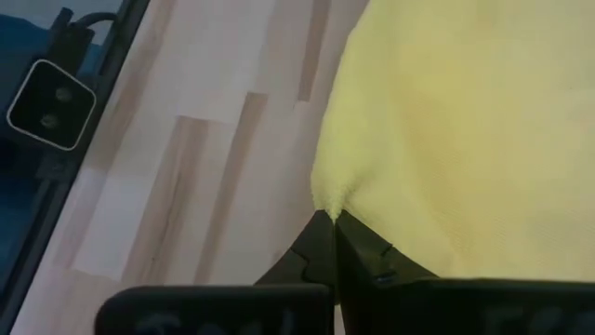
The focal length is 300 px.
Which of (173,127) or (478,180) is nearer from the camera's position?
(478,180)

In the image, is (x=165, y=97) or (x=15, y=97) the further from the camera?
(x=165, y=97)

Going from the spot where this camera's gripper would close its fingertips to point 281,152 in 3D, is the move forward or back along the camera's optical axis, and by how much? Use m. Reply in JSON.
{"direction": "forward", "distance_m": 0.083}

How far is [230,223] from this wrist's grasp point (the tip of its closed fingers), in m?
0.09

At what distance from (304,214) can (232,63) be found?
11.7 cm

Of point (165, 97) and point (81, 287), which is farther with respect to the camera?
point (165, 97)

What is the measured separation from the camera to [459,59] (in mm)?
198

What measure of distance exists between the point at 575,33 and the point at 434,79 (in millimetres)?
104

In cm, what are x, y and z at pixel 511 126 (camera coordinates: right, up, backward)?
(13.3, 2.7, -18.7)

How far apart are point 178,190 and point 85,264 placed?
70 millimetres

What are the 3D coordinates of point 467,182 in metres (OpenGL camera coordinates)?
(0.100, -0.008, -0.179)

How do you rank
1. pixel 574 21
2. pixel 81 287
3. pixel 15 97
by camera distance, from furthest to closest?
pixel 574 21 > pixel 81 287 > pixel 15 97

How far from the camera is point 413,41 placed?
196 mm

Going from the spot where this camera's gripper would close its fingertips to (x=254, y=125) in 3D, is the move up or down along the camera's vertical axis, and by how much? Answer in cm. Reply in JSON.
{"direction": "up", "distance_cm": 4.7}

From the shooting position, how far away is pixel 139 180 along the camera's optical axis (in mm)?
192

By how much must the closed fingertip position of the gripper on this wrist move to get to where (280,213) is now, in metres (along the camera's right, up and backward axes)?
(-0.022, -0.008, -0.073)

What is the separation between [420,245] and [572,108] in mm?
132

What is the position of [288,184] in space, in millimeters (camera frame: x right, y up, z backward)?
(-6, -10, -186)

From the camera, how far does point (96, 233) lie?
7.27 inches

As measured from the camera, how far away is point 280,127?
0.645 feet

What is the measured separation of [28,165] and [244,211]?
0.472ft

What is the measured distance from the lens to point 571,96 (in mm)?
190

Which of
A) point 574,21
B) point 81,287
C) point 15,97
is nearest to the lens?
point 15,97

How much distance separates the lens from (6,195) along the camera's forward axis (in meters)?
0.19

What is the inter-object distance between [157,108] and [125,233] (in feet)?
0.28

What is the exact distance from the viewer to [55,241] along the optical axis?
185mm

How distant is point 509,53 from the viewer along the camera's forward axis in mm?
199
